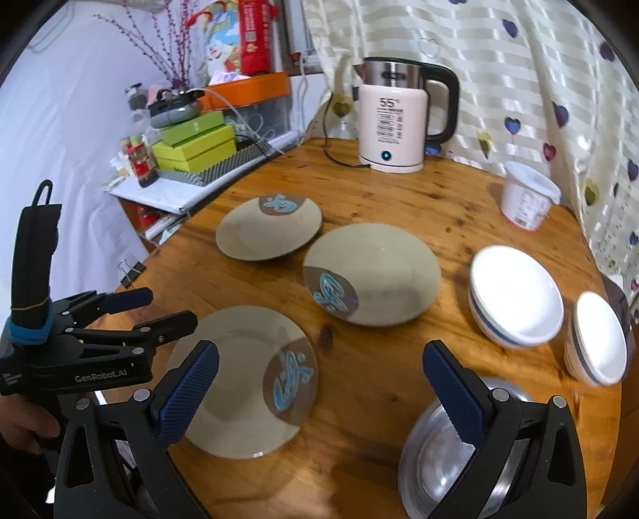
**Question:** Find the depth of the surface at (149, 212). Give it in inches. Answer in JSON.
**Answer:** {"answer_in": 33.6}

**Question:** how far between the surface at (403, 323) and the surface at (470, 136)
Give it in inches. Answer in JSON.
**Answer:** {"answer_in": 20.4}

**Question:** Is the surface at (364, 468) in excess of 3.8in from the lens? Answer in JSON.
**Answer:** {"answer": true}

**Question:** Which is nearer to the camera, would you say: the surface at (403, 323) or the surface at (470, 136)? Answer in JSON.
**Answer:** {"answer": "surface at (403, 323)"}

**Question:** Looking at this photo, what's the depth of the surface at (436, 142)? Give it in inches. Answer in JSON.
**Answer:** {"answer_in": 16.3}

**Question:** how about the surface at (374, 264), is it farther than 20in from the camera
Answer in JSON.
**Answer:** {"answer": false}

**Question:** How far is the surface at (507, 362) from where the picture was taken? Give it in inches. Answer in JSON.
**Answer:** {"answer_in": 7.1}

